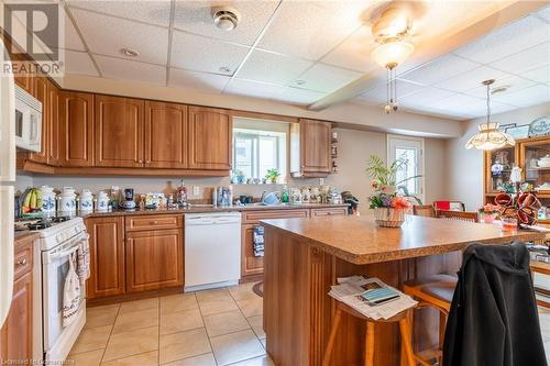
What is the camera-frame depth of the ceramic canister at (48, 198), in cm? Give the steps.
Edges: (47, 185), (49, 214)
Real size across the view ~ 29.0 cm
Size in the image = sqrt((49 - 47)**2 + (214 - 185)**2) = 29 px
Focal length ~ 270 px
Distance = focal length * real size / size in the image = 270 * 29.0 / 29 = 270.0 cm
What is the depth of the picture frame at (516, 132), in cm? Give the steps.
Edges: (506, 132), (529, 128)
Real size across the view ~ 38.0 cm
Size in the image = sqrt((529 - 506)**2 + (132 - 128)**2) = 23 px
Distance = focal length * real size / size in the image = 270 * 38.0 / 23 = 446.1 cm
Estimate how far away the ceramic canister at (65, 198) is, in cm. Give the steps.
Edges: (69, 186), (69, 213)
Real size across the view ~ 28.4 cm
Size in the image = 213 - 186 = 27 px
Distance = focal length * real size / size in the image = 270 * 28.4 / 27 = 284.0 cm
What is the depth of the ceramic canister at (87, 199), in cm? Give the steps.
Edges: (86, 189), (86, 213)
Real size across the view ~ 26.6 cm
Size in the image = 213 - 189 = 24 px
Distance = focal length * real size / size in the image = 270 * 26.6 / 24 = 299.2 cm
